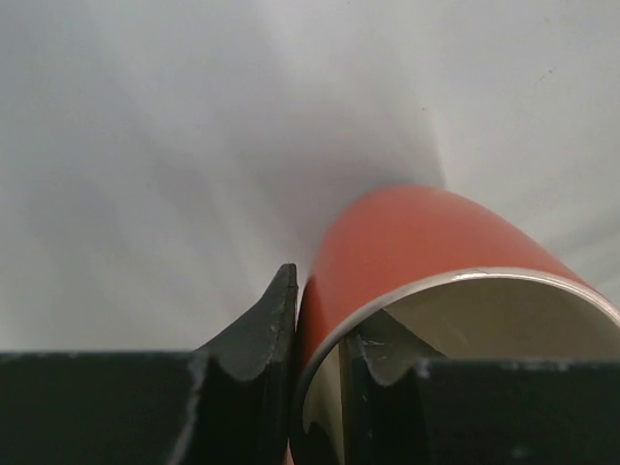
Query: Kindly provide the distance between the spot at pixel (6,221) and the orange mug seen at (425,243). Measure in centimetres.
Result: 15.6 cm
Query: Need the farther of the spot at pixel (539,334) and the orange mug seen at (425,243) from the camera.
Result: The spot at pixel (539,334)
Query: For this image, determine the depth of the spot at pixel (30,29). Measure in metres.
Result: 0.149 m
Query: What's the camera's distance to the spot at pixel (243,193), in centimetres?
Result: 17.9 cm
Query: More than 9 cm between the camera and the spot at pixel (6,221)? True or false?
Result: True
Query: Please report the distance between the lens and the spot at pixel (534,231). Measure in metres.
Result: 0.205 m
